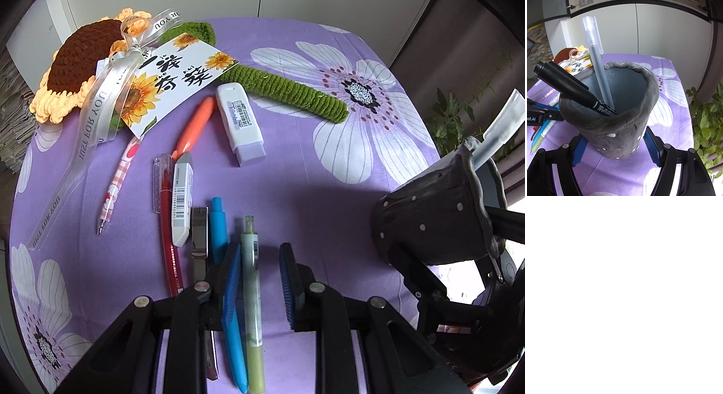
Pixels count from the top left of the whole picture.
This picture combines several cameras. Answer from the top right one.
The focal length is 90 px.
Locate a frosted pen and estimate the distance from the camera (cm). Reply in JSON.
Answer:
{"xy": [596, 57], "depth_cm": 7.1}

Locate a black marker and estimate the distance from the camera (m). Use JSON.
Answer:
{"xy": [565, 84], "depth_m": 0.045}

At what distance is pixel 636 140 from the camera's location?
0.064m

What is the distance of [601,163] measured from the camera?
0.097 metres

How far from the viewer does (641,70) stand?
0.070 meters

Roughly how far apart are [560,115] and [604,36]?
1.955 feet

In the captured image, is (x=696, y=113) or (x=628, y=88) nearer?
(x=628, y=88)

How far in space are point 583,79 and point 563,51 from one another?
36.0 cm

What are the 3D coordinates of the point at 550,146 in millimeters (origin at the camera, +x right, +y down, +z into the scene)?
(-126, 83, 105)

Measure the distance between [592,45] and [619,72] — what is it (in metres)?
0.035

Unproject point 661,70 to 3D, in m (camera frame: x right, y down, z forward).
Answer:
(0.116, -0.087, 0.272)

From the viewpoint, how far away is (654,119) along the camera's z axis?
149 mm

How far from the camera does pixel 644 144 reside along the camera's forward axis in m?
0.118

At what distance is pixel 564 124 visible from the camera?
14.1 cm

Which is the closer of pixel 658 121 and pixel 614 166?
pixel 614 166

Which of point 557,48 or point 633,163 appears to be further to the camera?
point 557,48

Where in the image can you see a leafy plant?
(715, 114)

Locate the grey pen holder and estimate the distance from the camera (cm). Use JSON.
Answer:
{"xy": [617, 126], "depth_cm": 4.0}

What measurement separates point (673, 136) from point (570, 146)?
0.139 metres

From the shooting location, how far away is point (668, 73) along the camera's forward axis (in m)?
0.258

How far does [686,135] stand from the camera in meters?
0.121
